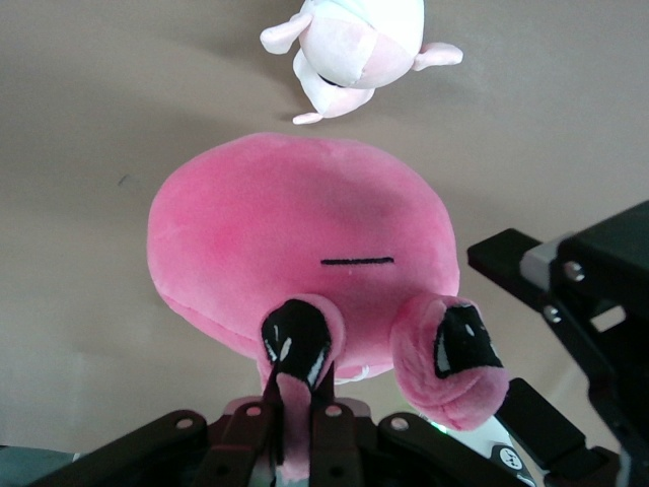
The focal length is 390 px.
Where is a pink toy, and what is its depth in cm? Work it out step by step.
Position in the image: (305, 251)
Edges: (212, 336), (454, 246)
Size in the image = √((454 - 212)² + (336 - 246)²) = 258 px
Physical size ≈ 12.4 cm
Depth = focal length · physical size / size in the image = 390 · 12.4 / 258 = 18.7 cm
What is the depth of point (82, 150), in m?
0.455
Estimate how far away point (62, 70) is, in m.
0.418
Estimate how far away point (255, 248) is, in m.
0.178
